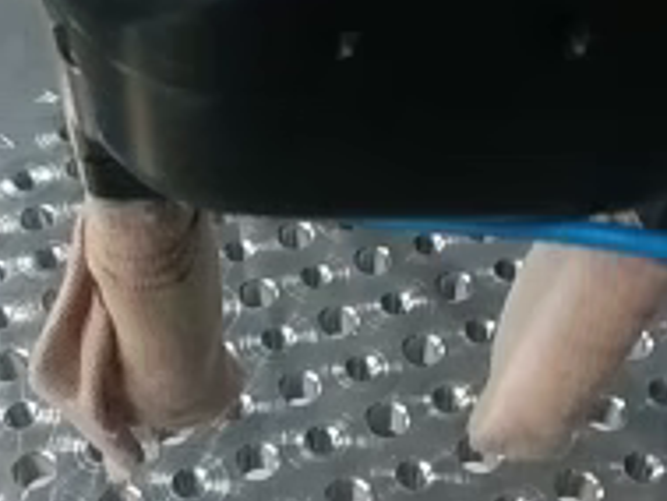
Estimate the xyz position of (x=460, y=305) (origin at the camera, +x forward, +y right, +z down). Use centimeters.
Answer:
(24.1, 2.9, 1.2)

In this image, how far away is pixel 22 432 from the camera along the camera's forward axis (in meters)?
0.219

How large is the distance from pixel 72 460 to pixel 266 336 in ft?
0.163

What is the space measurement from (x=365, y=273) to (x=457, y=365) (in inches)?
1.30

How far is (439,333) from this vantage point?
0.772 feet

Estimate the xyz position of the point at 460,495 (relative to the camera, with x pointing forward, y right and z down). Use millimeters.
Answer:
(208, 25, 48)

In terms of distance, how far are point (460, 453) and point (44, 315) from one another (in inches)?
3.86

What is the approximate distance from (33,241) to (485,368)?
0.365ft

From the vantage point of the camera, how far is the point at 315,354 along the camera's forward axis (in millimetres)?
232

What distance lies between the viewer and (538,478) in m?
0.211

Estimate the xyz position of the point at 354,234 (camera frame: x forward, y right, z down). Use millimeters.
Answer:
(256, 5, -4)

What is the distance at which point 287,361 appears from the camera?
0.231m

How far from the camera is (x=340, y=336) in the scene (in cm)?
23.5

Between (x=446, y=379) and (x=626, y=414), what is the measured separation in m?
0.037

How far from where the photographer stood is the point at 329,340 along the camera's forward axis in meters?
0.235

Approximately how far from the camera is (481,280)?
0.246 meters

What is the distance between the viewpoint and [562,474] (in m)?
0.211
